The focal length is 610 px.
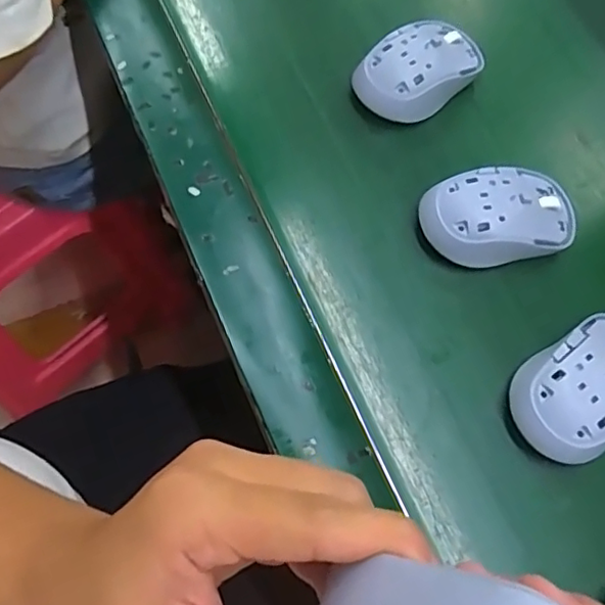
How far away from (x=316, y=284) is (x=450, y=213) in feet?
0.313

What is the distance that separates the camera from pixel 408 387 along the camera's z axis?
370 millimetres

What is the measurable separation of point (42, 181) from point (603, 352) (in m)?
0.555

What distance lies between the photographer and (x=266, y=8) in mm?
490

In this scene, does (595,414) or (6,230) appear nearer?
(595,414)

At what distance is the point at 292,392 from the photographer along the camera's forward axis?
0.364 meters

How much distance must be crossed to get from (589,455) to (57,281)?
1.034m

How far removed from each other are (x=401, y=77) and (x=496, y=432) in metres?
0.242

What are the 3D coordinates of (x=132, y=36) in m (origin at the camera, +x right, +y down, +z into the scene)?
(-0.126, -0.197, 0.454)

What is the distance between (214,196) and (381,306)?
0.434 feet

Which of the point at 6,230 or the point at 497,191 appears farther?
the point at 6,230

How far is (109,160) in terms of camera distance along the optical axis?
64.6 centimetres

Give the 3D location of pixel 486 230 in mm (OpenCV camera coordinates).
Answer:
(114, -44, 378)

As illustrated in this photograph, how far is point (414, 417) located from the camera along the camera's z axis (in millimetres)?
363

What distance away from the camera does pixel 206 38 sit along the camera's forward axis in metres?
0.456

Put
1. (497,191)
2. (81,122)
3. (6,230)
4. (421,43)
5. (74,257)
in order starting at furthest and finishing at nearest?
(74,257)
(6,230)
(81,122)
(421,43)
(497,191)

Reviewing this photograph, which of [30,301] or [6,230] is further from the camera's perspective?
[30,301]

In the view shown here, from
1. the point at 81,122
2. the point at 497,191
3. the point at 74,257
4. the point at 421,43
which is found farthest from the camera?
the point at 74,257

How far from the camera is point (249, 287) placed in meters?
0.387

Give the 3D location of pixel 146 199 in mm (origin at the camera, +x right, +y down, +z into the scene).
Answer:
(-261, -172, 1026)

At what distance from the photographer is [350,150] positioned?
0.440m

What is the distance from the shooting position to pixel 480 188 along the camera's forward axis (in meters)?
0.385

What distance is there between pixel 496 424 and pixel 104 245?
0.893 meters
